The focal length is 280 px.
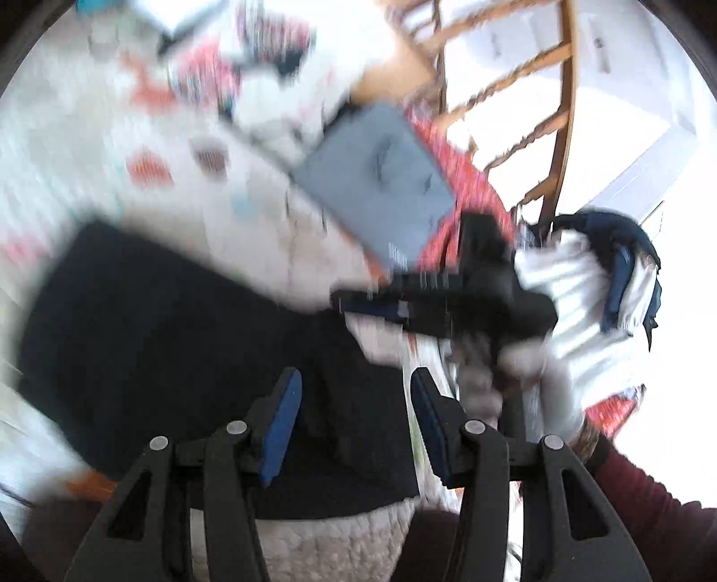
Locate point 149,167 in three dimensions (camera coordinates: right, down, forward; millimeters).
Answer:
(-241, -155, 224)

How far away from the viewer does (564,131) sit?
0.807 m

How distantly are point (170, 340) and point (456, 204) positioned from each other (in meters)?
0.739

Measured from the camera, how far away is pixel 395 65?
53.2 centimetres

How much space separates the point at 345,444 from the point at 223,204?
322mm

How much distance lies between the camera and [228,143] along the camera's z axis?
0.383m

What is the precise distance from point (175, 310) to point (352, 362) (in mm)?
209

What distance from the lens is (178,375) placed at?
0.151 metres

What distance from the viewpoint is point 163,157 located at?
0.820 feet

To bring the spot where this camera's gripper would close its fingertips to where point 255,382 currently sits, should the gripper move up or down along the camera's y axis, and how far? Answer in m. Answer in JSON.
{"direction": "down", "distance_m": 0.030}

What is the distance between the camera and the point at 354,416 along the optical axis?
0.279 meters

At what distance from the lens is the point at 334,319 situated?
321 mm

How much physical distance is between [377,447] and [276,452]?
0.238 metres

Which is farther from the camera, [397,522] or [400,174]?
[400,174]

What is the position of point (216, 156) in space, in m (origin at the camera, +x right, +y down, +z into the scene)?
(-0.217, -0.224, 0.344)

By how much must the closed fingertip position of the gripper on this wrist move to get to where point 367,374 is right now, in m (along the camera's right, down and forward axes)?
(0.014, 0.058, 0.208)

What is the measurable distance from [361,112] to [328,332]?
464 mm

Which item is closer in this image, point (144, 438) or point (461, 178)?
point (144, 438)

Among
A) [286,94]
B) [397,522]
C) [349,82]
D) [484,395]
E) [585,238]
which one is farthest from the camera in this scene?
[585,238]

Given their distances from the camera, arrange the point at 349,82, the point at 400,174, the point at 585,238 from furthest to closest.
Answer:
the point at 585,238 → the point at 400,174 → the point at 349,82

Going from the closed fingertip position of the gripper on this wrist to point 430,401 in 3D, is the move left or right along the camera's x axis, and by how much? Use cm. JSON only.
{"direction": "right", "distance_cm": 2.6}

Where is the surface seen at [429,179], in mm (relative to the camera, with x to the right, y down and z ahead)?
(182, -303, 622)

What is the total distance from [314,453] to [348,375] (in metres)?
0.110

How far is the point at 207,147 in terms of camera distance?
1.092ft

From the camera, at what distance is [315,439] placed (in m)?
0.221

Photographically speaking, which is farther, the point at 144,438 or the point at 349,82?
the point at 349,82

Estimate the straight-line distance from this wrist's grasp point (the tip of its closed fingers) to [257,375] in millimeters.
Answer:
115
